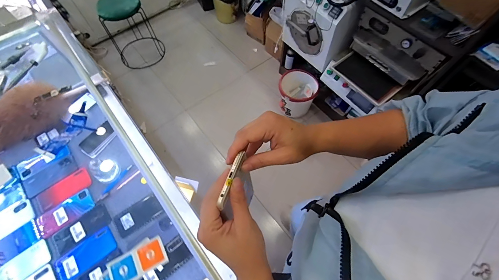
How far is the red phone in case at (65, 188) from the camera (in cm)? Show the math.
Edge pixels: (34, 207), (89, 174)
True size ~ 20.8 cm
Size in pixels = sqrt((89 - 34)**2 + (207 - 174)**2) = 64 px
Focal length ~ 240 px
Depth = focal length * true size / size in pixels = 240 * 20.8 / 64 = 78.0 cm
